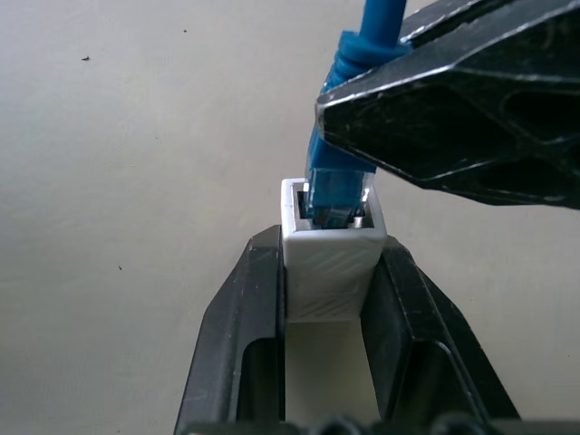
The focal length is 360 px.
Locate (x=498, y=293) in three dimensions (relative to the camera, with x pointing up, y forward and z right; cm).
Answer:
(-2.3, 11.1, 6.6)

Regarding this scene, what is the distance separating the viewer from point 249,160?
0.384 feet

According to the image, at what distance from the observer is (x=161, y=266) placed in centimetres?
9.7

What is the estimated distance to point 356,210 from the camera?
73 mm

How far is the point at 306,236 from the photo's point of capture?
70 millimetres

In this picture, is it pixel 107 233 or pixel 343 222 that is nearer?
pixel 343 222

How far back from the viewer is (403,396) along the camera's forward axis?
0.215ft

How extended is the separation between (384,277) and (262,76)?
0.10 meters

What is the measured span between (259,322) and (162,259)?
47 mm

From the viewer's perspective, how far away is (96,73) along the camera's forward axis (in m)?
0.12

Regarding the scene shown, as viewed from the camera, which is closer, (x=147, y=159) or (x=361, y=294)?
(x=361, y=294)

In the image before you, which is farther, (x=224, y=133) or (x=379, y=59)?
(x=224, y=133)

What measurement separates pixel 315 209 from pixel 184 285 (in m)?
0.05

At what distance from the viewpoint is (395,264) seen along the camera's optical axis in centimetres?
7.4

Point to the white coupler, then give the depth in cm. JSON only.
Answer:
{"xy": [333, 243], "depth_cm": 7.1}

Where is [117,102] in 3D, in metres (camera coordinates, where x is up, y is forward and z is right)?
(0.039, 0.119, -0.058)

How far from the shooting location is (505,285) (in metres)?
0.11
